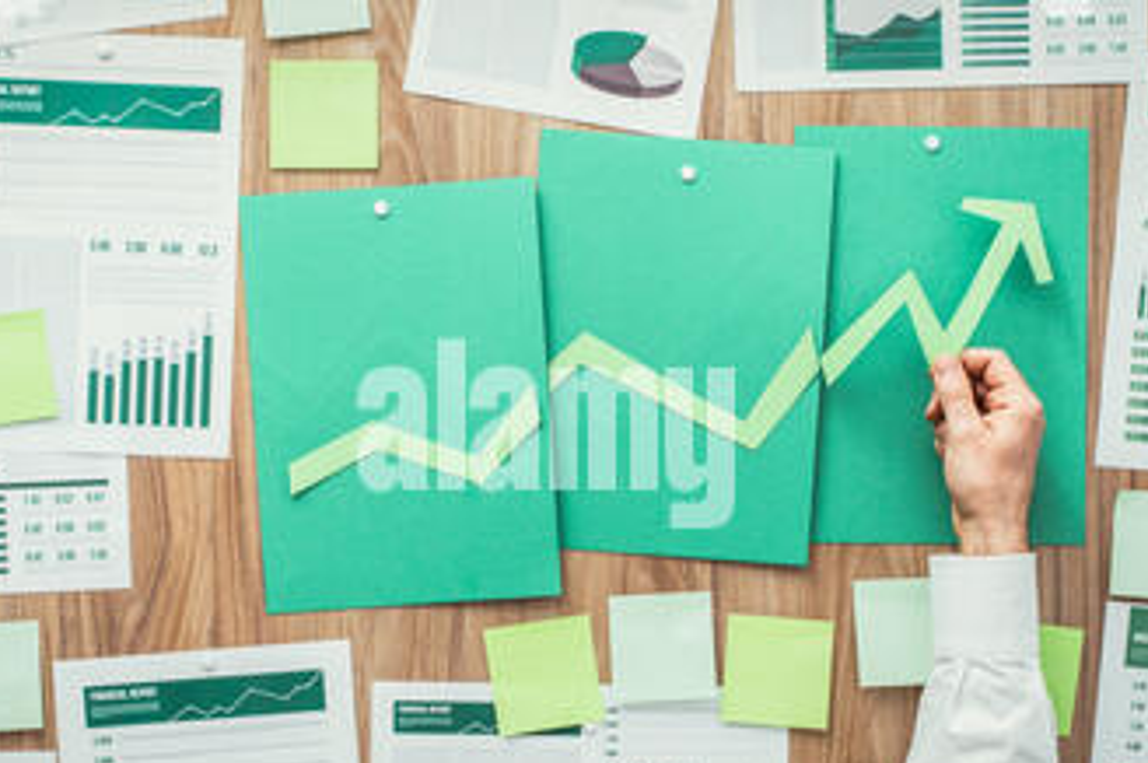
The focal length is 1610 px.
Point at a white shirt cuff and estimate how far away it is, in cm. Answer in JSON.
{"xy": [985, 607], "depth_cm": 106.8}
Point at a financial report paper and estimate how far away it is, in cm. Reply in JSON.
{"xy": [103, 229], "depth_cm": 112.8}
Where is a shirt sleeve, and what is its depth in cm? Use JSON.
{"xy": [978, 733], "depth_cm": 105.5}
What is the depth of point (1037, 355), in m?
1.120
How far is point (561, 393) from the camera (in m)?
1.122
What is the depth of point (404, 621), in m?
1.131
